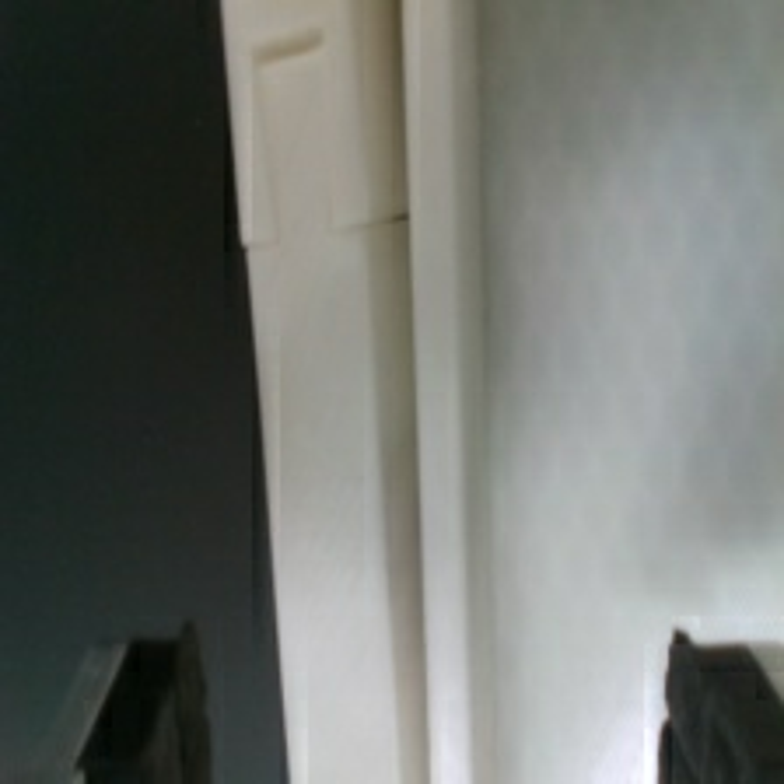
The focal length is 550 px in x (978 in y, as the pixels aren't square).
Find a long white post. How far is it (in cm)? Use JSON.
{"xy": [334, 526], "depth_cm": 8.8}
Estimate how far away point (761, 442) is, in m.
0.093
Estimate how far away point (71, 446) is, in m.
0.141
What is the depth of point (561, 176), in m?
0.097
